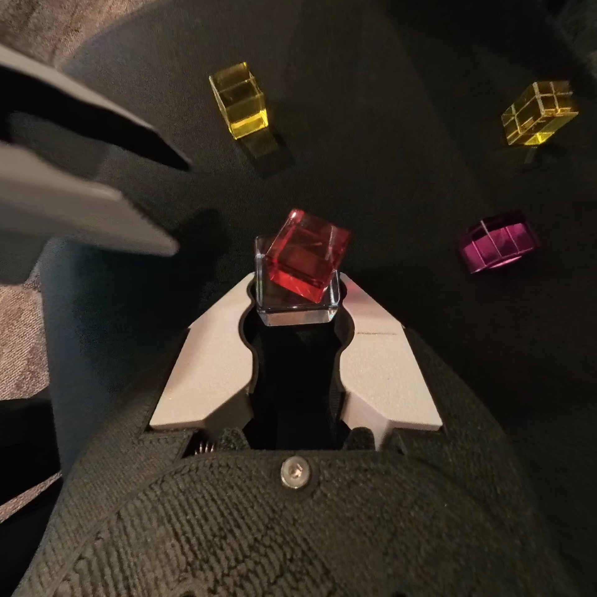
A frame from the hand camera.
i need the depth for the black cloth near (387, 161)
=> 16.8 cm
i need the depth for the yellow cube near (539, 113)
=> 15.3 cm
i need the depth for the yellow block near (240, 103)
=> 15.1 cm
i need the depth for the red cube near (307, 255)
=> 9.5 cm
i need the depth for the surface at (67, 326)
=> 16.1 cm
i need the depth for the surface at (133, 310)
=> 15.6 cm
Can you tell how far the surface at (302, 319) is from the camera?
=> 12.0 cm
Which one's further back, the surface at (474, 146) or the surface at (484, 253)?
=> The surface at (474, 146)
